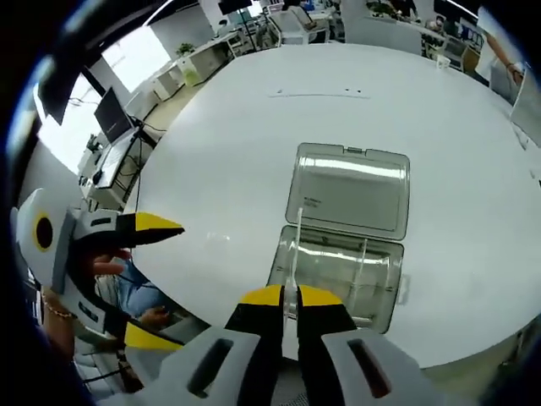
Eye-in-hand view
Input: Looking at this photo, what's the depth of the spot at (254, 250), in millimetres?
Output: 279
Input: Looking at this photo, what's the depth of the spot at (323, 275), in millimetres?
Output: 236
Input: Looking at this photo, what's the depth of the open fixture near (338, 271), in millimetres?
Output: 234
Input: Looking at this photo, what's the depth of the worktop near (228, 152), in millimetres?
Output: 394
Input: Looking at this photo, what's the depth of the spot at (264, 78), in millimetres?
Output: 541
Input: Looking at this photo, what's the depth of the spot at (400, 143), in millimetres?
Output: 291
